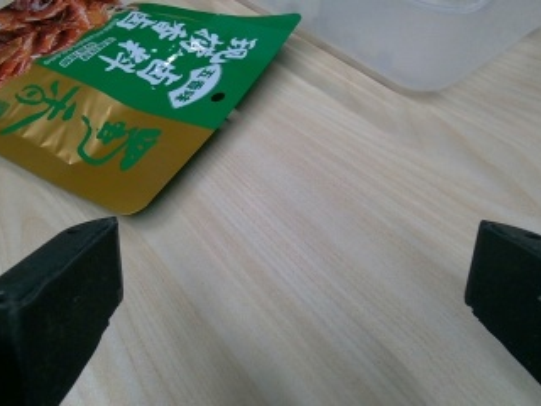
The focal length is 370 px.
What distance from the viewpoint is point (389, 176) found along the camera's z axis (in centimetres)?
16.9

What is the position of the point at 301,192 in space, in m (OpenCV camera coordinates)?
(0.014, -0.005, 0.166)

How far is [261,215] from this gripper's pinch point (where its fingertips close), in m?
0.047

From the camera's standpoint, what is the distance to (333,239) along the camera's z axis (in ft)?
0.495

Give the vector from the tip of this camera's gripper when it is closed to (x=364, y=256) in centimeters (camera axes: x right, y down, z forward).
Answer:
(3.2, 1.2, 3.3)

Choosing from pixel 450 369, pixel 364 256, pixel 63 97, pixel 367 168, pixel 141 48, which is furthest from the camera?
pixel 141 48

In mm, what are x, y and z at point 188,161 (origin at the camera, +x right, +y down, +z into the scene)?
(-40, -20, 179)

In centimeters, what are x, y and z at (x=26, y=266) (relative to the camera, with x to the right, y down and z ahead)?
(-4.4, 1.1, 6.4)

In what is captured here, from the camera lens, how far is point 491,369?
4.74 inches

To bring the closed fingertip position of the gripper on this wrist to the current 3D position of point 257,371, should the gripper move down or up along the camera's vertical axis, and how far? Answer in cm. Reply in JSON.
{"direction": "down", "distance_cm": 4.7}

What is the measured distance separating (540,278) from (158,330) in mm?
113

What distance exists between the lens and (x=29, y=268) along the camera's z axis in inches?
2.49

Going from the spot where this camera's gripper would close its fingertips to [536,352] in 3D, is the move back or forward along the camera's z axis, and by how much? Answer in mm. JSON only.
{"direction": "back", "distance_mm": 40}

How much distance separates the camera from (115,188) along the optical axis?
0.160 meters

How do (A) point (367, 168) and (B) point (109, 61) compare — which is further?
(B) point (109, 61)

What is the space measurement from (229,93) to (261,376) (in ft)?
0.441

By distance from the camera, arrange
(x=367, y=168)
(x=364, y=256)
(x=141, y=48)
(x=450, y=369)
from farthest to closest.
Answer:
(x=141, y=48) → (x=367, y=168) → (x=364, y=256) → (x=450, y=369)

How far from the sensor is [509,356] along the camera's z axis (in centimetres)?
12.3

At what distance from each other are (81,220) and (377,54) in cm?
17.1

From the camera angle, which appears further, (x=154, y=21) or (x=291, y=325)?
(x=154, y=21)

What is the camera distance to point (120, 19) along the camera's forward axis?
0.797ft

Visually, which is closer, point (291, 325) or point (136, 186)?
point (291, 325)

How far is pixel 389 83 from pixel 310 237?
10.9cm

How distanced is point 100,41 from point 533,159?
24.8 centimetres

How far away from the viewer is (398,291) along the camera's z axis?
0.450 ft

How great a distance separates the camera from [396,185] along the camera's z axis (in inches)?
6.56

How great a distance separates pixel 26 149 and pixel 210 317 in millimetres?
132
